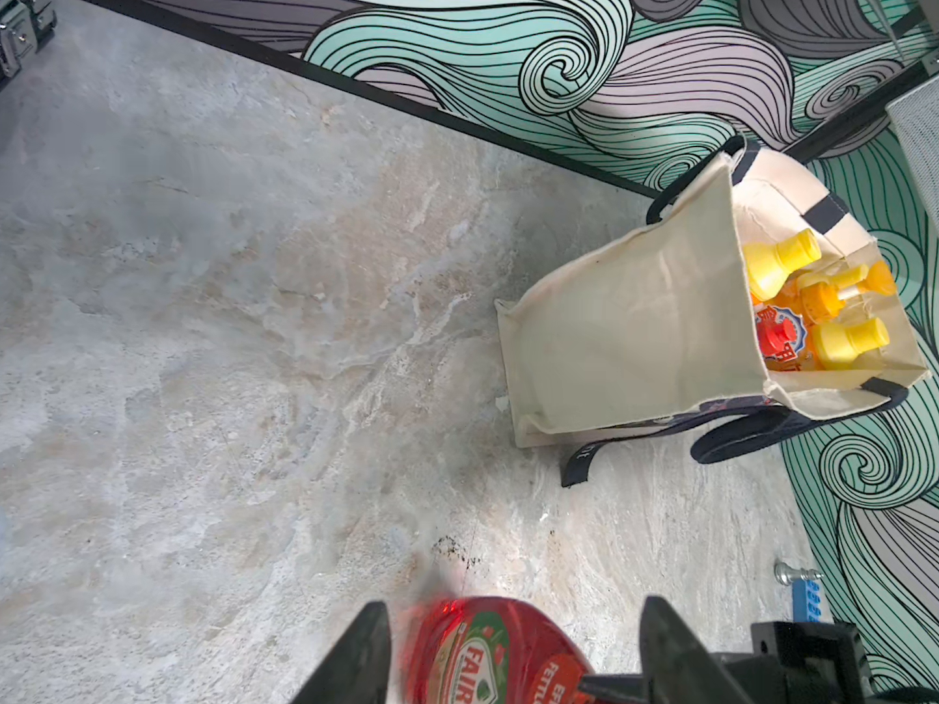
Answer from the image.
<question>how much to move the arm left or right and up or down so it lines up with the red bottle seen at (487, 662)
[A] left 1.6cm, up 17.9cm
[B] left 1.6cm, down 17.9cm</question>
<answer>B</answer>
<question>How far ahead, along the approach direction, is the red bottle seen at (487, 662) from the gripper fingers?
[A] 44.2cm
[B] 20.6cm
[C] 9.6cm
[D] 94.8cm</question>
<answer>C</answer>
